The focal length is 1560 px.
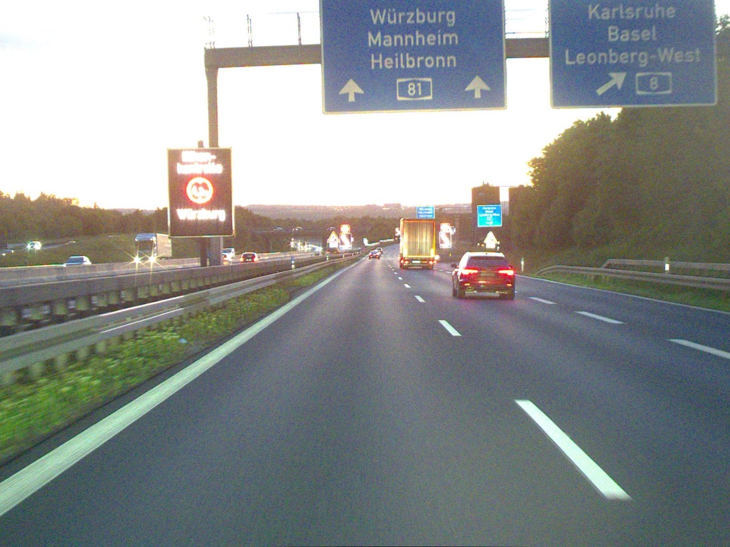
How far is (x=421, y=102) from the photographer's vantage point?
152ft

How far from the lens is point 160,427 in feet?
44.2

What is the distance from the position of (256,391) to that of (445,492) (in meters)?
7.50

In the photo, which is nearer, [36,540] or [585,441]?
[36,540]

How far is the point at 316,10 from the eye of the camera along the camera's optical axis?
4689 centimetres

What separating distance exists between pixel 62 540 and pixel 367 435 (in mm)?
4935

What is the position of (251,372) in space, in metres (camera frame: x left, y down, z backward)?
(1.39, 1.21, -19.16)

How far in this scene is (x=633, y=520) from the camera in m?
8.88

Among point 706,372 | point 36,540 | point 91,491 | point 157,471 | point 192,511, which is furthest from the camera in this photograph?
point 706,372

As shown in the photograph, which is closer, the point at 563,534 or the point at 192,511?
the point at 563,534

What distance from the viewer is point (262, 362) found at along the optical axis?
2097 cm

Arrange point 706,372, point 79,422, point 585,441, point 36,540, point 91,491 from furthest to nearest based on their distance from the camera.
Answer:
point 706,372
point 79,422
point 585,441
point 91,491
point 36,540

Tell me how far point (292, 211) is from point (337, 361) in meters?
21.8

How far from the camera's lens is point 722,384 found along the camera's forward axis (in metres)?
17.9

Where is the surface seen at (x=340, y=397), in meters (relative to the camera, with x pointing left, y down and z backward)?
(0.25, 1.29, -16.45)

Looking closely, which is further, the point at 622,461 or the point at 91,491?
the point at 622,461

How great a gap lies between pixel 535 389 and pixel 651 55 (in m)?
30.7

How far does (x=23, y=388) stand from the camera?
50.1 ft

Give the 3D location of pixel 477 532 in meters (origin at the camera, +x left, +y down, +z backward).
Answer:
(-0.61, 1.40, -8.53)

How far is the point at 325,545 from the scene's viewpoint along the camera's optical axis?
26.4ft

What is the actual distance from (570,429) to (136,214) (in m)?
30.7

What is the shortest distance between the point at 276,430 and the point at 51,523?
447 cm

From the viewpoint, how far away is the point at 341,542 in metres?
8.27
